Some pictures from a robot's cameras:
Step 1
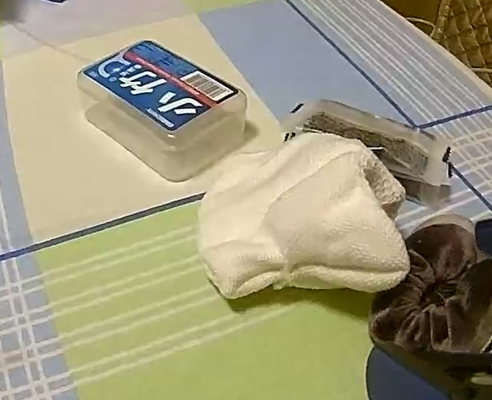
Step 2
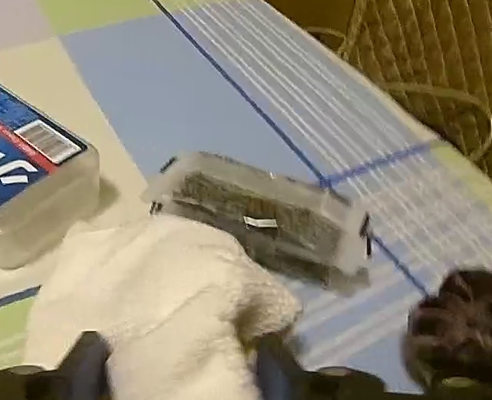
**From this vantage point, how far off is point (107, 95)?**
Approx. 0.291 meters

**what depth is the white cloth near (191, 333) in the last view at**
Approx. 0.135 meters

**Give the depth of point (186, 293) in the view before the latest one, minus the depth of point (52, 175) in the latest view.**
0.039 meters

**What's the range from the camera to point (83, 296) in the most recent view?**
Approx. 0.159 meters

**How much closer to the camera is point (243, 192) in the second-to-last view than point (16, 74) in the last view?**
0.047 meters

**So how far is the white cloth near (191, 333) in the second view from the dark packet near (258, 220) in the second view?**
Approx. 0.084 meters

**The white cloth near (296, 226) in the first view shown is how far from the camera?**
Approx. 0.219 meters

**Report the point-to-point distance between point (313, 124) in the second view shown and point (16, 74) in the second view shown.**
Approx. 0.165 meters

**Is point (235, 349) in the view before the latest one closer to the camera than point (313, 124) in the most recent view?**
Yes

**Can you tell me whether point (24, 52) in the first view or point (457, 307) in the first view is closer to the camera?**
Point (457, 307) in the first view

